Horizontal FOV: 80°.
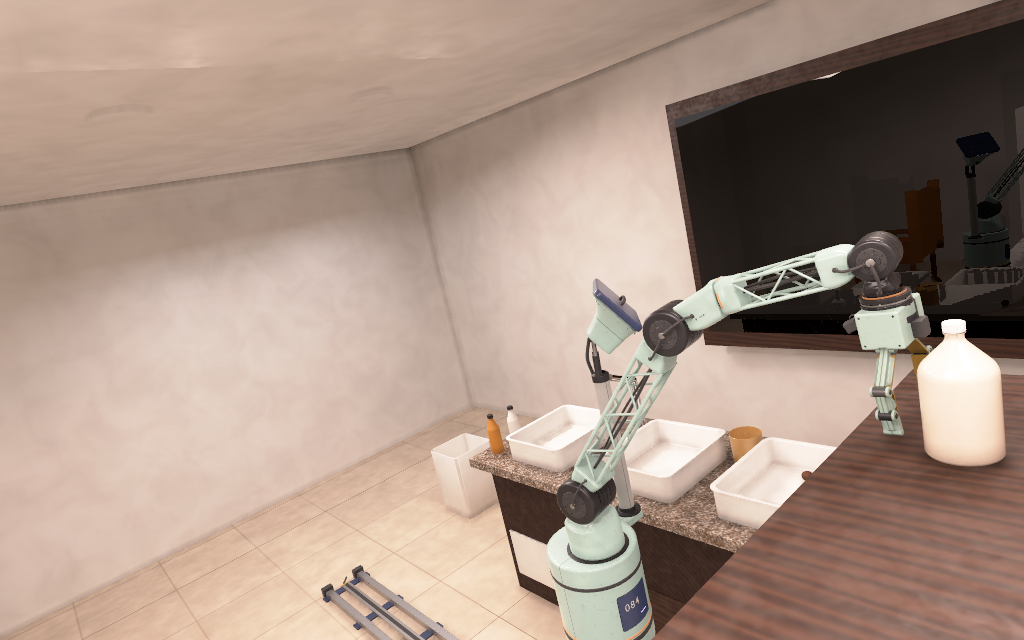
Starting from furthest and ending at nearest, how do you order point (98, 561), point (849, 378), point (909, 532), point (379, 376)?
point (379, 376) → point (98, 561) → point (849, 378) → point (909, 532)

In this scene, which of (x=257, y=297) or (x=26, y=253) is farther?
(x=257, y=297)

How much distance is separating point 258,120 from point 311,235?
2.414 meters

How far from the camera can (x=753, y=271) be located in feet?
4.535

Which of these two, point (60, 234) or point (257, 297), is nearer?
point (60, 234)

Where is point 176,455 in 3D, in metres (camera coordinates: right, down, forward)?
(-2.838, 1.146, 5.162)

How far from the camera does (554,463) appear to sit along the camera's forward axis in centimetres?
306.7

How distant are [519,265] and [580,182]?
1.155 meters

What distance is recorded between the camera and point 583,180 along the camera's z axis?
4.916m

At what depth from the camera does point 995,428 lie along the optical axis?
1042mm

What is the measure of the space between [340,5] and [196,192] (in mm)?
3825

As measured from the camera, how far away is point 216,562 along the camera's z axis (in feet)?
15.819

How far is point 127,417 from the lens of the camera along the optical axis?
493.2cm

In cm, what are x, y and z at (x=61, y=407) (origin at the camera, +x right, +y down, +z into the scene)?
(-343.7, 66.8, 465.5)

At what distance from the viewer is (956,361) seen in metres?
1.044

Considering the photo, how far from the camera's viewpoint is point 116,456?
192.37 inches

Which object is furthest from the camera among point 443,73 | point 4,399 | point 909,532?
point 4,399

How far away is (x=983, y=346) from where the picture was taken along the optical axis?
3.072 meters

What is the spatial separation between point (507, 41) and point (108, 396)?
4166mm

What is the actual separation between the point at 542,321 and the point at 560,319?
0.822 feet

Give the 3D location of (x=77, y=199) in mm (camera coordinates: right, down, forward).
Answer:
(-3354, -930, 4710)

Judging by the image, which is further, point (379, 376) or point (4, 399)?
point (379, 376)

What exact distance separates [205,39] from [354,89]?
4.215ft
